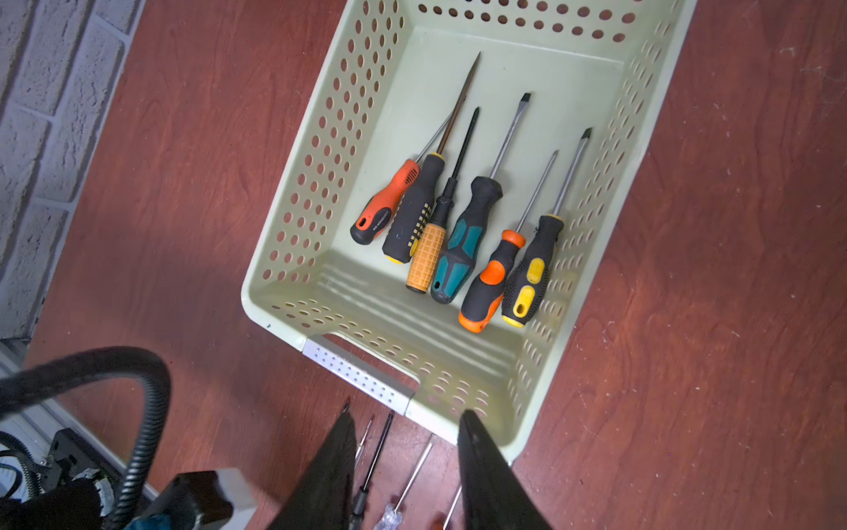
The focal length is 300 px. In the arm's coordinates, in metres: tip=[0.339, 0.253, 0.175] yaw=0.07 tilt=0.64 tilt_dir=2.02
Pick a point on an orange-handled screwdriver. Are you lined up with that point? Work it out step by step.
Orange-handled screwdriver: pixel (483, 297)
Going straight down, the gripper lands at: (465, 351)
Error right in the picture: about 0.016 m
Error up in the picture: about 0.042 m
Picture right, in the arm's axes = (cos(yaw), sin(yaw)) = (cos(0.07), sin(0.07)) = (0.998, 0.070)
Picture up, in the arm's axes = (-sin(yaw), cos(yaw)) = (-0.070, 0.998)
Move = error right * picture right + error up * picture up = 0.016 * (0.998, 0.070) + 0.042 * (-0.070, 0.998) = (0.013, 0.043) m
Target = tip + move = (0.339, 0.253) + (0.013, 0.043) = (0.352, 0.296) m
Length of the move = sqrt(0.013^2 + 0.043^2) = 0.045 m
Lined up (within 0.02 m)? 0.045 >= 0.02, so no
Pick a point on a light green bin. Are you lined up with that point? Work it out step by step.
Light green bin: pixel (589, 54)
Going straight down, the gripper lands at: (465, 351)
Error right in the picture: about 0.105 m
Error up in the picture: about 0.226 m
Picture right, in the arm's axes = (cos(yaw), sin(yaw)) = (cos(0.07), sin(0.07)) = (0.998, 0.070)
Picture up, in the arm's axes = (-sin(yaw), cos(yaw)) = (-0.070, 0.998)
Move = error right * picture right + error up * picture up = 0.105 * (0.998, 0.070) + 0.226 * (-0.070, 0.998) = (0.089, 0.233) m
Target = tip + move = (0.339, 0.253) + (0.089, 0.233) = (0.428, 0.486) m
Length of the move = sqrt(0.089^2 + 0.233^2) = 0.249 m
Lined up (within 0.02 m)? 0.249 >= 0.02, so no
